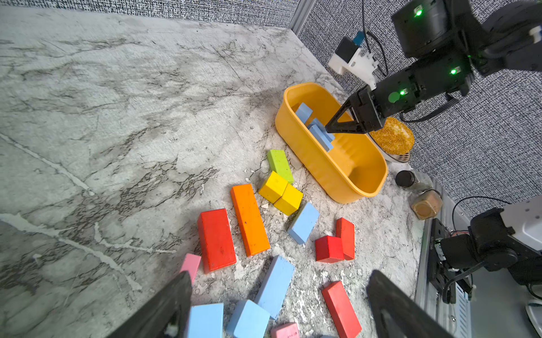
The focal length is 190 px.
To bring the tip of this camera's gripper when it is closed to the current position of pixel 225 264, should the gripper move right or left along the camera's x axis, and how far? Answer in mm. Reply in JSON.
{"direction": "left", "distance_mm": 53}

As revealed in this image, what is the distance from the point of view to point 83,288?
0.159m

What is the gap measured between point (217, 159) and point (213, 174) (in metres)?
0.025

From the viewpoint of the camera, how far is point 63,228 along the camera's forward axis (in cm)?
17.0

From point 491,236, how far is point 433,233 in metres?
0.118

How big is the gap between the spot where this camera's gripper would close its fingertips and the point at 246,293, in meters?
0.149

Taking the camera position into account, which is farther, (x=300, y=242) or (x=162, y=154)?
(x=300, y=242)

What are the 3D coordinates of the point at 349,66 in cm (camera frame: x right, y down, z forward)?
(11.5, -15.7, 30.3)

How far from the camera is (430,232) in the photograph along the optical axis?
1.539 ft

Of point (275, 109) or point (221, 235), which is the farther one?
point (275, 109)

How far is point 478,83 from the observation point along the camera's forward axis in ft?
1.678

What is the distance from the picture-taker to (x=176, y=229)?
0.212 metres

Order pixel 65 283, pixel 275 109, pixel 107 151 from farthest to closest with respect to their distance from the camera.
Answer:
pixel 275 109 → pixel 107 151 → pixel 65 283

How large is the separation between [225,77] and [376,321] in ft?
1.311

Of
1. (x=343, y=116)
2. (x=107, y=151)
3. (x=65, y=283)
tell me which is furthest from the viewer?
(x=343, y=116)

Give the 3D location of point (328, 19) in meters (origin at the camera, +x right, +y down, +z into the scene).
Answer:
(0.176, -0.490, 0.650)

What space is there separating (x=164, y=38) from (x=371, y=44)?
59.2 cm

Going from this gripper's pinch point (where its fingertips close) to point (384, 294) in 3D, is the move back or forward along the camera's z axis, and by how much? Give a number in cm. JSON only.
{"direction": "back", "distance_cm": 2.5}

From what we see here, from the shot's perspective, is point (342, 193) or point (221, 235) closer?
point (221, 235)

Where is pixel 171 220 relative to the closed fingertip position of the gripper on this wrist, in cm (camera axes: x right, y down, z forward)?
(-11.9, 0.1, 11.9)

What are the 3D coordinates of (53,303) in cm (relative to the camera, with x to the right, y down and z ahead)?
(-17.5, 9.7, 14.9)

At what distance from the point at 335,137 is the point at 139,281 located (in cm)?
41.2

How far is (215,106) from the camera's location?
1.063ft

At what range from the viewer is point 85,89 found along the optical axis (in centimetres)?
23.5

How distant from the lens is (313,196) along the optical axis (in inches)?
13.26

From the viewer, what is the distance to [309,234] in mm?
296

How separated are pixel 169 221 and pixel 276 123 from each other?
0.236 m
